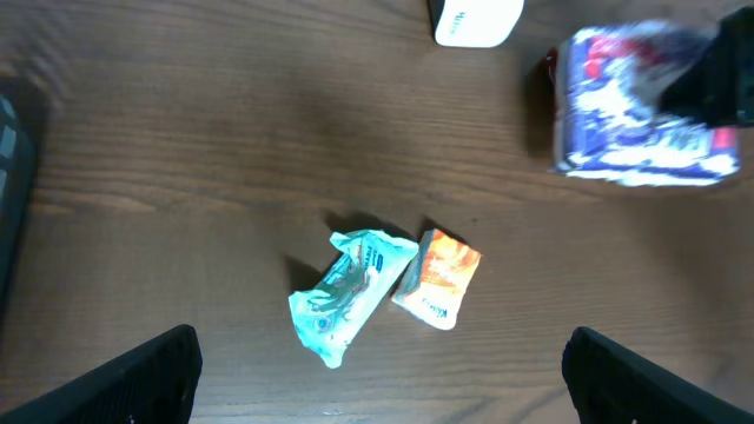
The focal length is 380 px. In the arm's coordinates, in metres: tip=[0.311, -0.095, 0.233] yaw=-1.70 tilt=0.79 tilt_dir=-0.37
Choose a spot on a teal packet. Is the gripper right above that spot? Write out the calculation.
Teal packet: pixel (333, 307)
Where the gripper would land: (314, 336)
Gap right in the image ≈ 0.013 m
Gap up in the image ≈ 0.021 m
Image right, in the arm's axes = (cos(yaw), sin(yaw)) = (cos(-1.70), sin(-1.70)) = (-0.129, -0.992)
Image up, in the arm's axes = (-sin(yaw), cos(yaw)) = (0.992, -0.129)
Move = gap right · image right + gap up · image up = 0.013 · (-0.129, -0.992) + 0.021 · (0.992, -0.129) = (0.019, -0.016) m
New position = tip + move = (0.311, -0.095) + (0.019, -0.016) = (0.330, -0.111) m
Length of the move = √(0.019² + (-0.016)²) = 0.025 m
Lined up (within 0.02 m)? 0.025 ≥ 0.02, so no
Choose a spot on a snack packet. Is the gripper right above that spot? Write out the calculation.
Snack packet: pixel (430, 292)
Where the gripper would land: (314, 336)
Gap right in the image ≈ 0.093 m
Gap up in the image ≈ 0.035 m
Image right, in the arm's axes = (cos(yaw), sin(yaw)) = (cos(-1.70), sin(-1.70)) = (-0.129, -0.992)
Image up, in the arm's axes = (-sin(yaw), cos(yaw)) = (0.992, -0.129)
Move = gap right · image right + gap up · image up = 0.093 · (-0.129, -0.992) + 0.035 · (0.992, -0.129) = (0.023, -0.097) m
New position = tip + move = (0.311, -0.095) + (0.023, -0.097) = (0.334, -0.192) m
Length of the move = √(0.023² + (-0.097)²) = 0.100 m
Lined up (within 0.02 m)? 0.100 ≥ 0.02, so no
